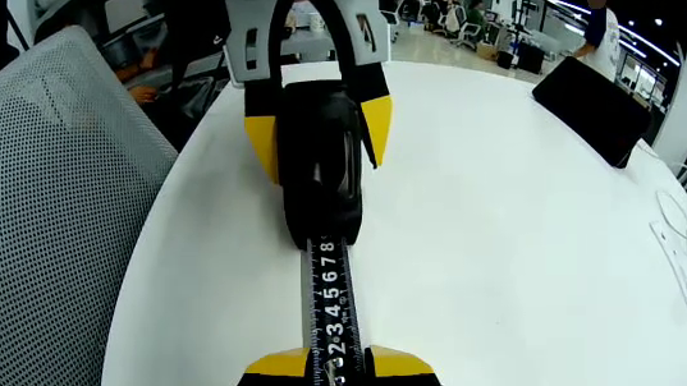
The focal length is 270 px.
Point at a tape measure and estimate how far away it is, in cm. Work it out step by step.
Position in the image: (334, 317)
Edge pixels: (311, 317), (356, 314)
Size in pixels = √((356 - 311)² + (317 - 314)²) = 45 px
True size ≈ 2.2 cm
Distance from the camera = focal length · true size / size in pixels = 270 · 2.2 / 45 = 13.2 cm
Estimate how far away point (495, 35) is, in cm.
308.8
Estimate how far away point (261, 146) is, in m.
0.158
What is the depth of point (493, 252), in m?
0.163
